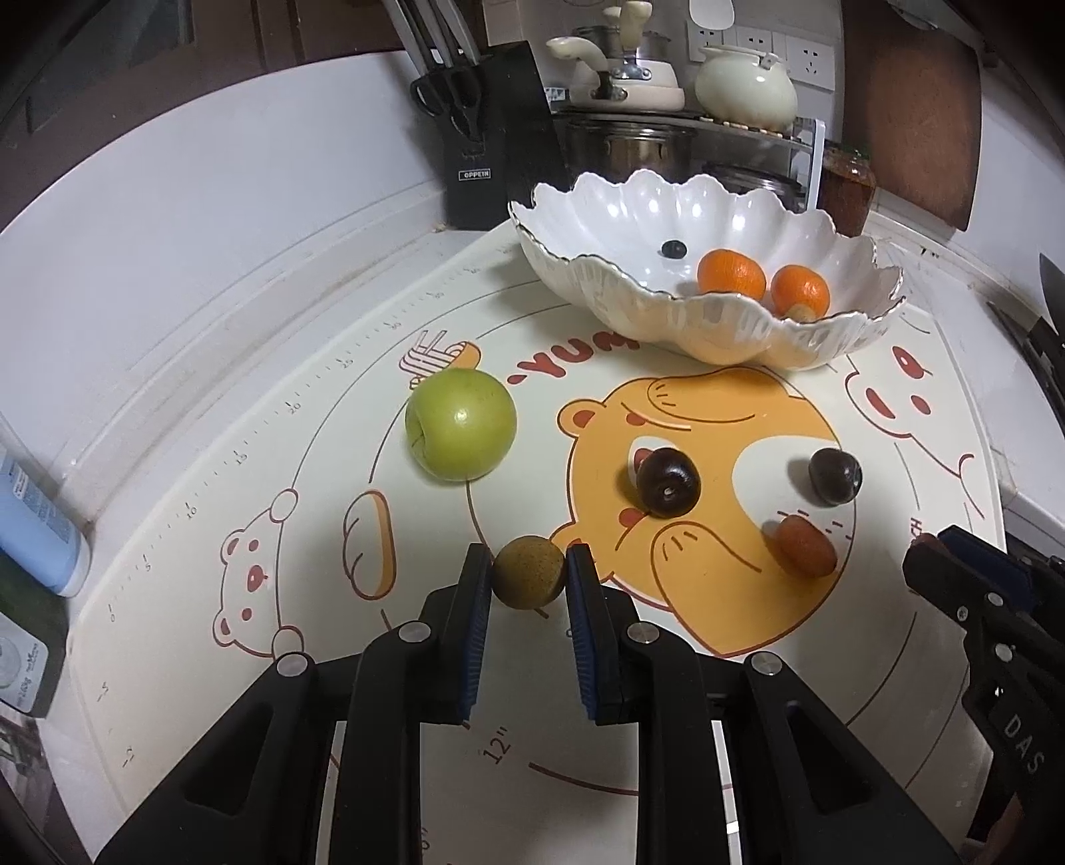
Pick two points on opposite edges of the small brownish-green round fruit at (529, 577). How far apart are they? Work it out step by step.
Physical size ≈ 2.2 cm
Edge pixels: (529, 535), (529, 610)
Apparent size = 610 − 535 = 75 px
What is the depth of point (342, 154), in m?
0.304
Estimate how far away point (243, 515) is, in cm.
18.4
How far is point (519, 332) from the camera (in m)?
0.263
